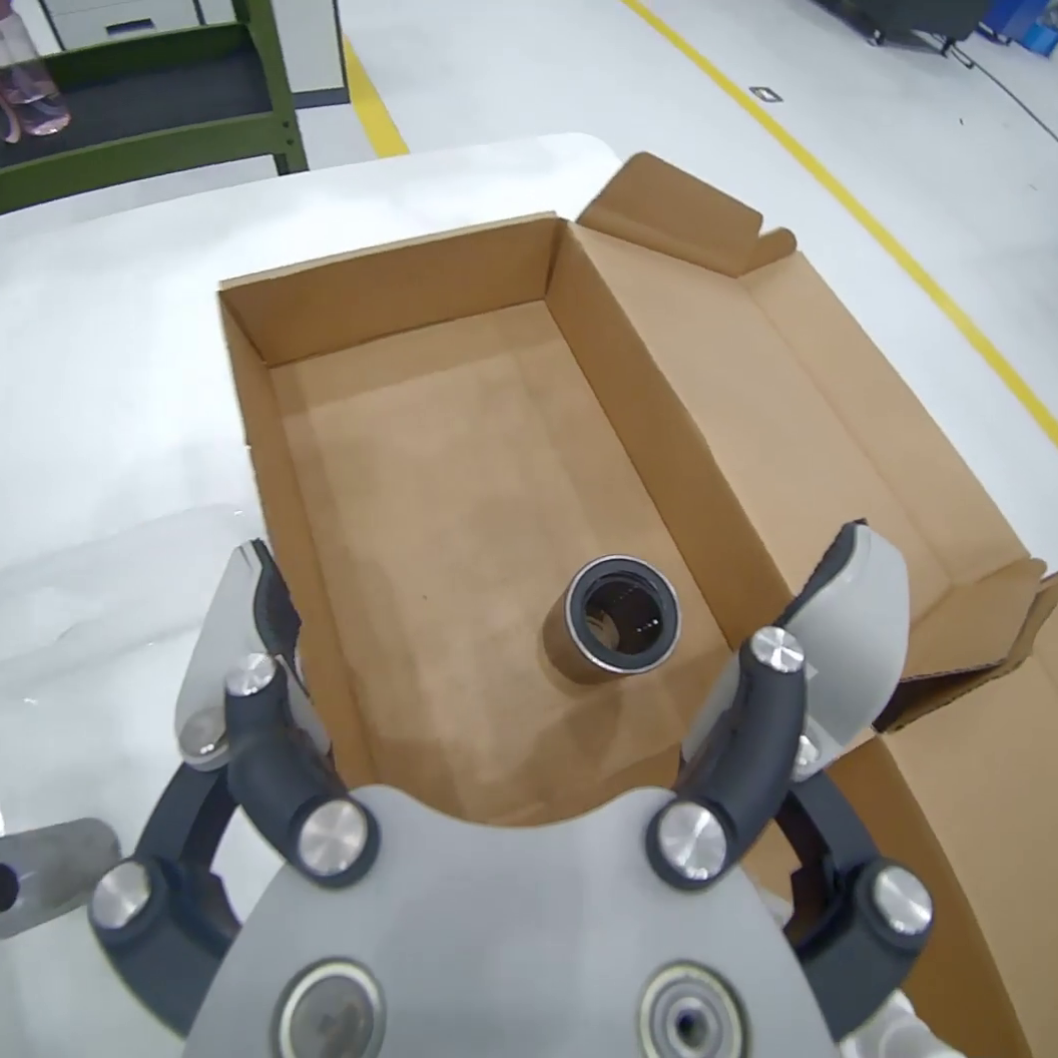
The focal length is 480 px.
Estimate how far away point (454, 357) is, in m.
0.330
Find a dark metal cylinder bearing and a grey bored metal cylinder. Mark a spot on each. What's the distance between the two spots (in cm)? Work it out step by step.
Dark metal cylinder bearing: at (615, 622), depth ≈ 24.2 cm
Grey bored metal cylinder: at (45, 872), depth ≈ 16.9 cm
Difference in the image plane ≈ 24.8 cm
Depth difference = 24.2 - 16.9 = 7.3 cm
Distance = √(difference in the image plane² + depth difference²) = √(24.8² + 7.3²) = 25.9 cm
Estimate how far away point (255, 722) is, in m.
0.076
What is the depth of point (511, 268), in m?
0.322
